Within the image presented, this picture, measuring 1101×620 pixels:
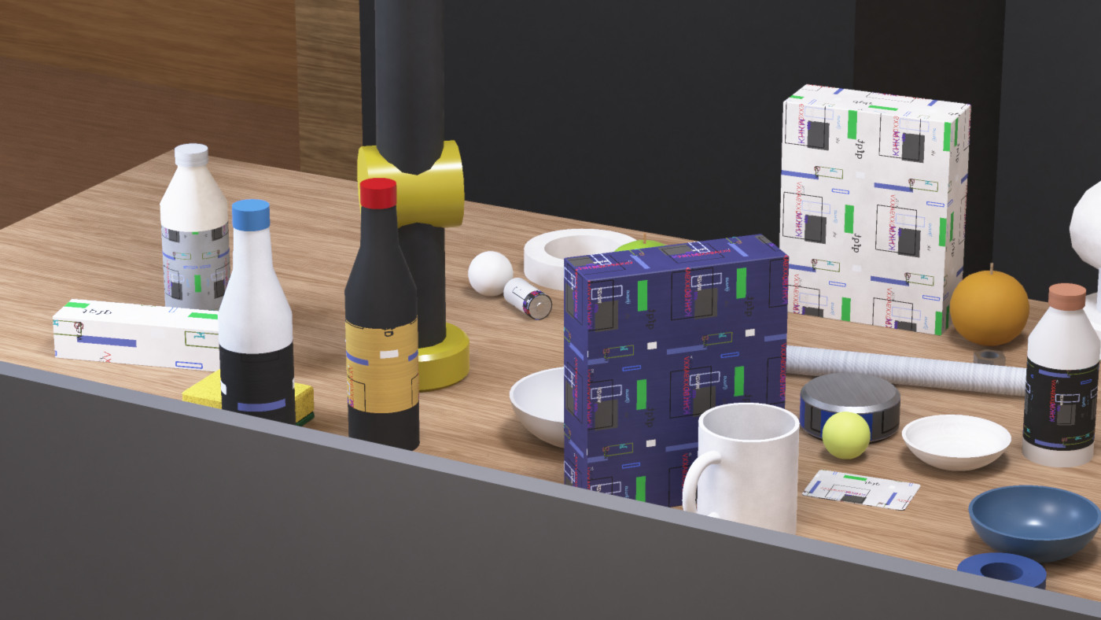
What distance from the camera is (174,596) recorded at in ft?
7.034

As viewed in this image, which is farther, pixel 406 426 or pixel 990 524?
pixel 406 426

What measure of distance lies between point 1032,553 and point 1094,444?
27.0 cm

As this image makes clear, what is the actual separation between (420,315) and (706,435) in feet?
1.310

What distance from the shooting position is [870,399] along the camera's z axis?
255.9cm

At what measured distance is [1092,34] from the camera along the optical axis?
3774 mm

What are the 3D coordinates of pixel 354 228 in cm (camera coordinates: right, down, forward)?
(-19.9, -8.3, 307.6)

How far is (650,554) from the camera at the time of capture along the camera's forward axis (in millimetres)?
1935

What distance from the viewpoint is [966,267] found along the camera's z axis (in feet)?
12.647

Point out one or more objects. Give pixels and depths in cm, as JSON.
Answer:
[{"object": "card", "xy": [861, 490], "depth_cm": 246.7}, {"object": "ball", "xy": [490, 273], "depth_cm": 286.6}]

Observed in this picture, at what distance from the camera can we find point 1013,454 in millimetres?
2537

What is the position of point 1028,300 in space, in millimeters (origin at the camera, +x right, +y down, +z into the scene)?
(434, -9, 2756)

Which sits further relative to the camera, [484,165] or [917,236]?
[484,165]

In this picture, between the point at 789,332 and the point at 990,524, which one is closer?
the point at 990,524

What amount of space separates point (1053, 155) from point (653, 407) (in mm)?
1576

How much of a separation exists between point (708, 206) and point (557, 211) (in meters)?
0.204

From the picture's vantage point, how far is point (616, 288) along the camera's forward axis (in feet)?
7.727

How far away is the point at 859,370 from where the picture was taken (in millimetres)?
2675
